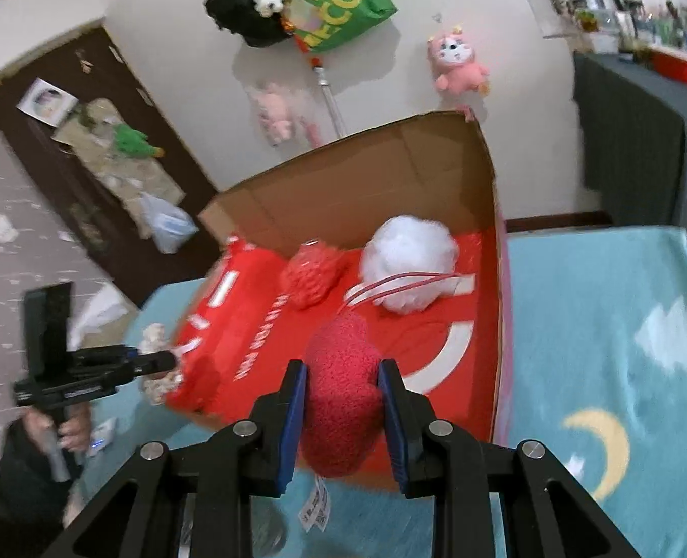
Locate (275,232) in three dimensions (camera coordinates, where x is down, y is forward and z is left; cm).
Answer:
(-6.5, 42.0, 9.4)

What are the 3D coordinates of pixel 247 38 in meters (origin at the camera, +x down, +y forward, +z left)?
(-0.868, 0.834, 0.338)

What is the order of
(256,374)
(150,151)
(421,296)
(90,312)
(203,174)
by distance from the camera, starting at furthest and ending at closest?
(203,174), (150,151), (90,312), (256,374), (421,296)

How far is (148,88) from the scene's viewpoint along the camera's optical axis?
1.23m

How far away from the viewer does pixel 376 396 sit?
10.3cm

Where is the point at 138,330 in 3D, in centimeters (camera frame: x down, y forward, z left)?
(11.4, 59.9, 47.1)

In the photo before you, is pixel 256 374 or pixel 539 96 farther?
pixel 539 96

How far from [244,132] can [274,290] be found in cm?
123.7

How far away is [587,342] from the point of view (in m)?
0.18

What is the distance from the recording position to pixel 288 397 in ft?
0.29

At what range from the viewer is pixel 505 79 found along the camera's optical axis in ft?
2.63

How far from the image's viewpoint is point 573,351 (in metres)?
0.18

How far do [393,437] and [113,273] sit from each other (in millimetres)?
1490

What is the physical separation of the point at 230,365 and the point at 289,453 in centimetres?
31.1

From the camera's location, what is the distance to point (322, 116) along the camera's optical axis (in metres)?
1.17

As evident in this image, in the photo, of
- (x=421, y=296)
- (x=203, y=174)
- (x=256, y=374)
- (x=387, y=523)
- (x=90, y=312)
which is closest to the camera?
(x=387, y=523)

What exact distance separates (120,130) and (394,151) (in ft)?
4.92

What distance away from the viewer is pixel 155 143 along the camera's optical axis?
4.349 feet

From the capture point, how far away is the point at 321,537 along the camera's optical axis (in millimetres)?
170

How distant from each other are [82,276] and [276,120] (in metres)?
1.05

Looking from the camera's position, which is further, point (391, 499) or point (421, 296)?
point (421, 296)

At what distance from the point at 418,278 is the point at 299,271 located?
0.13 meters

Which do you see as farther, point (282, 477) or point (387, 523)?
point (387, 523)
